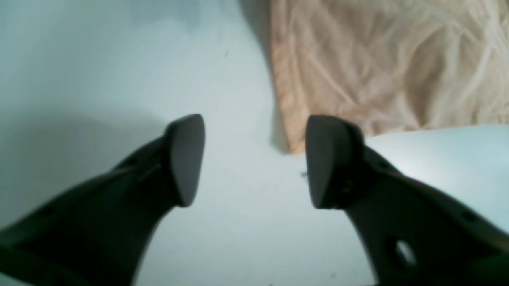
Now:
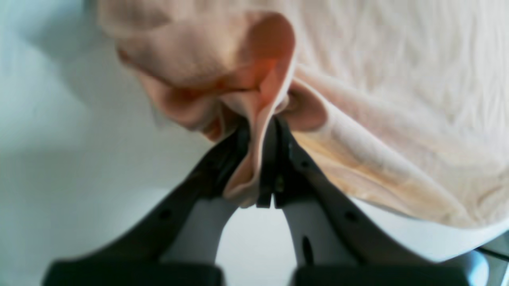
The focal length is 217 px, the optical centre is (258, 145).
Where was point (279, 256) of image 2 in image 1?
[326, 256]
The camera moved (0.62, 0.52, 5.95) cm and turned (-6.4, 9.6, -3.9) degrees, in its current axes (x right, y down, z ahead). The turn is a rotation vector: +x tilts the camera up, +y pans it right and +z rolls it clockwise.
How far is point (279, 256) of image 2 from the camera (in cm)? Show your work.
Match in image 1: (326, 256)
Lens distortion: small
Corrected for the turn = (326, 256) rotated by (6.4, -9.6, 3.9) degrees = (279, 227)
Parallax in y = 227 - 256 = -29 px
Pixels from centre = 227 - 145 = 82 px
Depth = (focal length * move down - pixels from centre * move ahead) / parallax = (217 * 0.52 - 82 * 5.95) / (-29) = (112.84 - 487.9) / (-29) = -375.06 / (-29) = 12.9 cm
